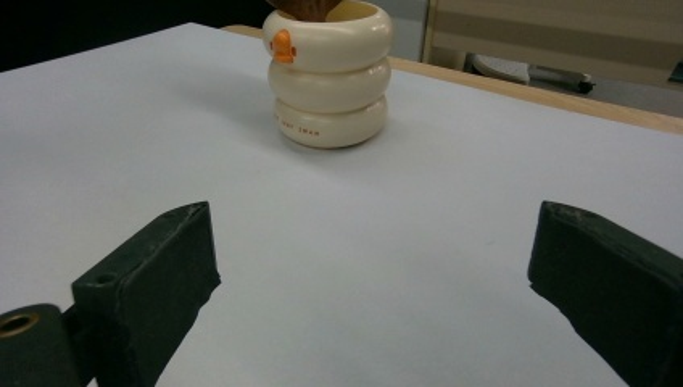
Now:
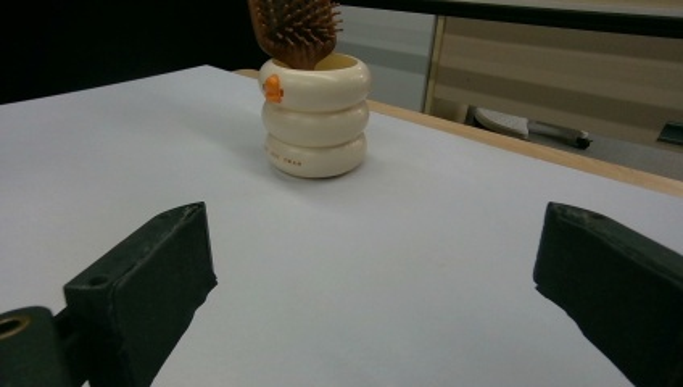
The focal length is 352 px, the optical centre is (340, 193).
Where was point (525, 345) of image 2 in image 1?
hidden
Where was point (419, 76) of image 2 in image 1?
[416, 23]
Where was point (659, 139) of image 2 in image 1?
[670, 79]
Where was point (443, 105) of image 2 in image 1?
[442, 54]
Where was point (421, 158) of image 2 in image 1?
[444, 118]
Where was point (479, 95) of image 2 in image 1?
[479, 41]
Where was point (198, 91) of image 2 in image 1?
[187, 53]
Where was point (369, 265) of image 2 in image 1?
[409, 245]
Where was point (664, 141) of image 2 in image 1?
[675, 80]
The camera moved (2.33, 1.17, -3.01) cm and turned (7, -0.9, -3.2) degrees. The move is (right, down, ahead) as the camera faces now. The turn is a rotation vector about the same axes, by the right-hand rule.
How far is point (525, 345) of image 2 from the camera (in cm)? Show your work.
Same point in image 1: hidden, so can't triangulate
Depth: about 19.1 cm
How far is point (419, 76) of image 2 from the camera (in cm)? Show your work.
Same point in image 1: (416, 23)
Lens distortion: small
Corrected for the turn = (416, 23) rotated by (-7, 0.9, 3.2) degrees = (426, 77)
Parallax in x = 426 - 419 = 7 px, too small to triangulate
Depth: about 149.6 cm
